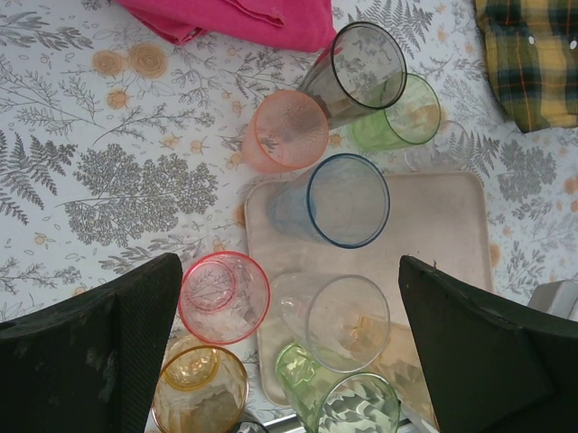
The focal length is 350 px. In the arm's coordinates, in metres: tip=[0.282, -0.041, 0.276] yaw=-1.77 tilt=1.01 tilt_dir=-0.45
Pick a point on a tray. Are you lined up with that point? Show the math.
Tray: at (436, 225)
Spot straight below the gripper: (217, 254)
Error right in the picture: about 0.334 m
Error up in the picture: about 0.039 m
Picture right, in the arm's axes = (cos(yaw), sin(yaw)) = (cos(-1.77), sin(-1.77)) = (-0.198, -0.980)
Picture up, in the arm's axes = (-sin(yaw), cos(yaw)) = (0.980, -0.198)
Move = error right * picture right + error up * picture up = 0.334 * (-0.198, -0.980) + 0.039 * (0.980, -0.198) = (-0.028, -0.335) m
Goal = tip + move = (0.282, -0.041) + (-0.028, -0.335) = (0.254, -0.376) m
Length of the move = sqrt((-0.028)^2 + (-0.335)^2) = 0.336 m
Lined up (within 0.02 m)? 0.336 >= 0.02, so no
